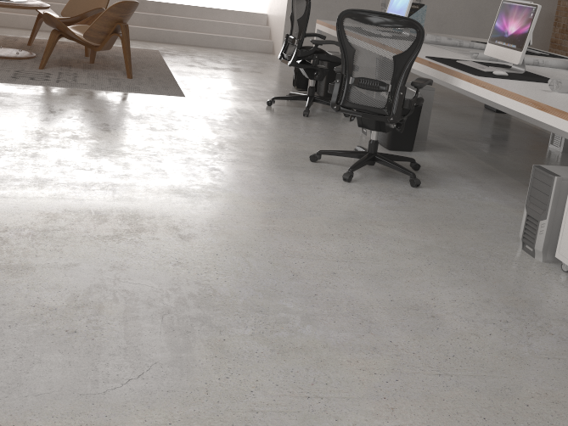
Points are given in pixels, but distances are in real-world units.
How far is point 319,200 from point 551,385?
6.46 feet

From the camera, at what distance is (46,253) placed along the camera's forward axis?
3.23 meters

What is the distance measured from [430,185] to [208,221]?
177 centimetres

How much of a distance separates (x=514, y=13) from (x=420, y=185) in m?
1.37

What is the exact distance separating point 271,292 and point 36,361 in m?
0.98

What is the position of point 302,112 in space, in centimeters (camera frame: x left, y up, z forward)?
(-17, 91, 679)

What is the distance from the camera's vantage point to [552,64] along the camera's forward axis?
5797 millimetres

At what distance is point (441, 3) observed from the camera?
10.6m

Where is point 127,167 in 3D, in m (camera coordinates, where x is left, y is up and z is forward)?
(0.92, 0.27, 4.52)

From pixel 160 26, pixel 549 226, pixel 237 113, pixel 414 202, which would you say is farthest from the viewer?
pixel 160 26

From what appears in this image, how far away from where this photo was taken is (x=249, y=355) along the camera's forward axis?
2.61 m

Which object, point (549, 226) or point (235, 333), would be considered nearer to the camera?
point (235, 333)

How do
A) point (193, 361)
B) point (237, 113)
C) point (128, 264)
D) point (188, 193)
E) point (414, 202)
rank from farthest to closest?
point (237, 113) → point (414, 202) → point (188, 193) → point (128, 264) → point (193, 361)

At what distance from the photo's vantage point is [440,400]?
8.09ft

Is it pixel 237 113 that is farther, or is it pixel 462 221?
pixel 237 113

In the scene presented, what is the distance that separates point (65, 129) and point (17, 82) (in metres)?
1.61

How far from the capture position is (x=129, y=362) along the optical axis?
2.50 meters

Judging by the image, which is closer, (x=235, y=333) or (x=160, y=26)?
(x=235, y=333)

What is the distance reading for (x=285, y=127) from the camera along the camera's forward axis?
609 centimetres

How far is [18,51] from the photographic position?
7.82m

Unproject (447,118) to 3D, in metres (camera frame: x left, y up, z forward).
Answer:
(-1.64, 0.95, 7.42)

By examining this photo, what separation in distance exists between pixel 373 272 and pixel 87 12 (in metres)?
5.89

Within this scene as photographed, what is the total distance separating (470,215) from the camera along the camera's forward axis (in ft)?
14.4
